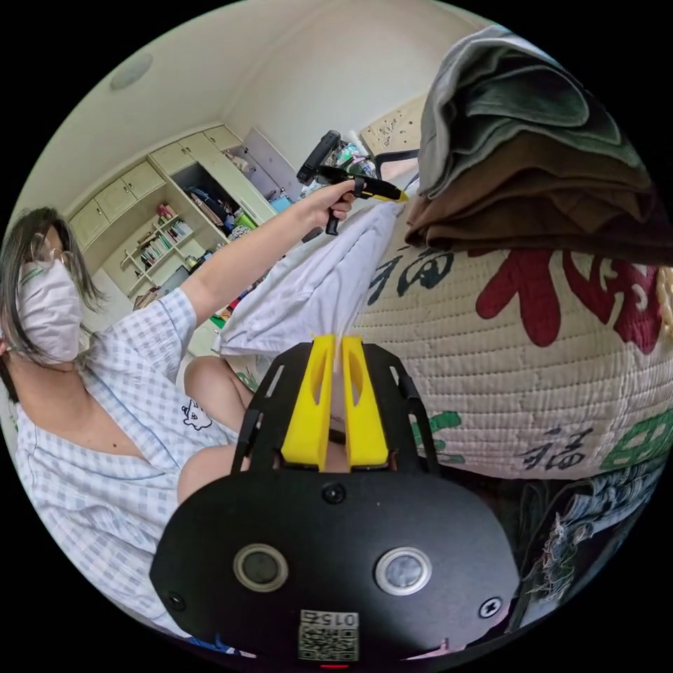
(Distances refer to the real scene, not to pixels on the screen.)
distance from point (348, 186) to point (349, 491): 42.0 centimetres
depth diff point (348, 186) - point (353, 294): 7.6 centimetres
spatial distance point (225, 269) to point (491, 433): 43.8 centimetres
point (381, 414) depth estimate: 7.2 centimetres
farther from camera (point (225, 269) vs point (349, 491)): Point (225, 269)
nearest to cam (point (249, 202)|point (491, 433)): Point (491, 433)
